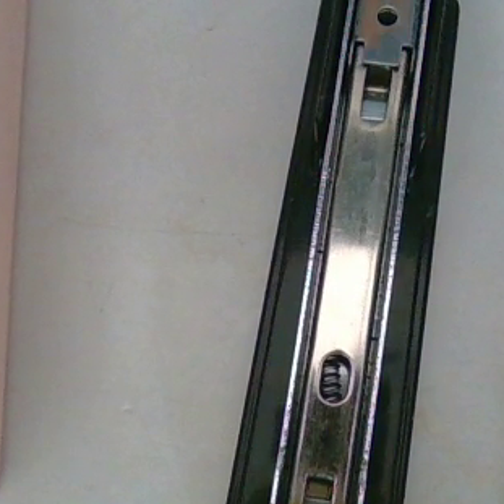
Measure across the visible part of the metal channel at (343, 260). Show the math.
Actual size ≈ 1.4 cm
Edges: (311, 256), (389, 268)
Apparent size = sqrt((389 - 311)^2 + (268 - 256)^2) = 79 px
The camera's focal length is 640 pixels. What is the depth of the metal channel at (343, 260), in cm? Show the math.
Distance from the camera = focal length * actual size / apparent size = 640 * 1.4 / 79 = 11.3 cm
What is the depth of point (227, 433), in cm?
14.0
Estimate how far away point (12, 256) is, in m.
0.150
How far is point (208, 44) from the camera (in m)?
0.154
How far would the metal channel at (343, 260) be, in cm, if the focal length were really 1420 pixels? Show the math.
Distance from the camera = focal length * actual size / apparent size = 1420 * 1.4 / 79 = 25.2 cm
